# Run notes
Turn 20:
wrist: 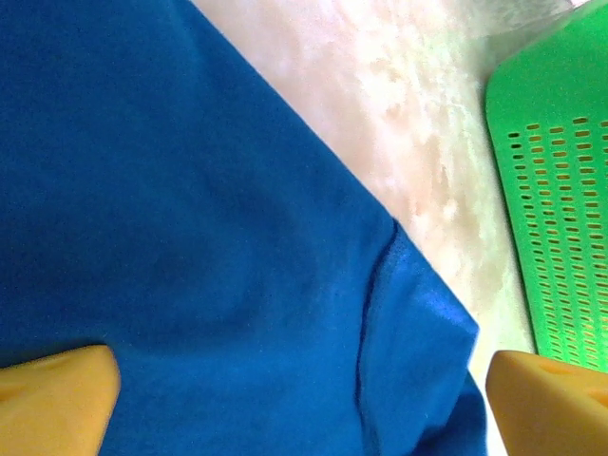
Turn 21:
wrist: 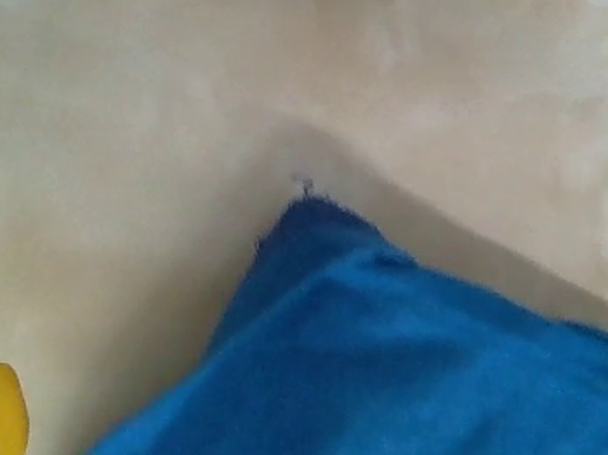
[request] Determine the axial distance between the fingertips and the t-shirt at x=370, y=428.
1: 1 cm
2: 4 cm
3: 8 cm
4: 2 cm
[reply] 2
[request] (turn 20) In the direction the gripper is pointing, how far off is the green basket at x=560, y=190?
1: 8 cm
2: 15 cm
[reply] 2
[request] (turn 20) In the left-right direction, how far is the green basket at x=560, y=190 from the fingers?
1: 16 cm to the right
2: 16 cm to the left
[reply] 1
